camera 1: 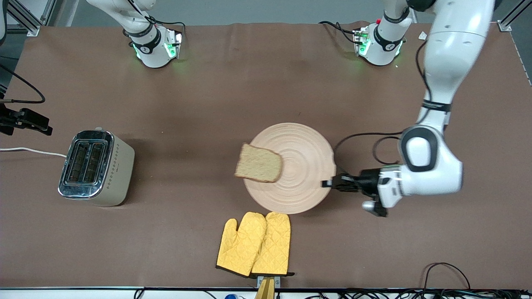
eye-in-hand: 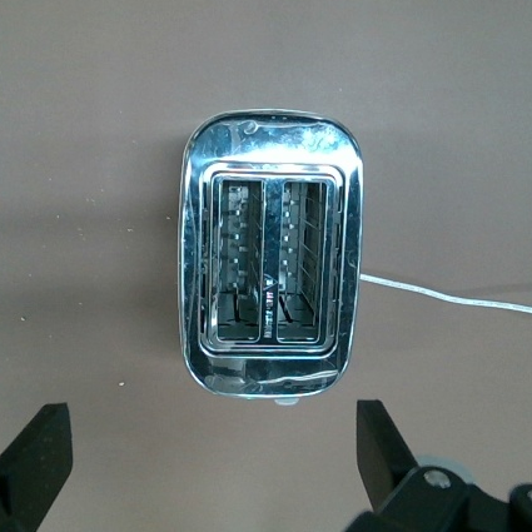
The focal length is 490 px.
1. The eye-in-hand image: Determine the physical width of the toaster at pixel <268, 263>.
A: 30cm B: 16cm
B: 16cm
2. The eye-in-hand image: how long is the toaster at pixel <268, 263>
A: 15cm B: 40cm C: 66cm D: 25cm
D: 25cm
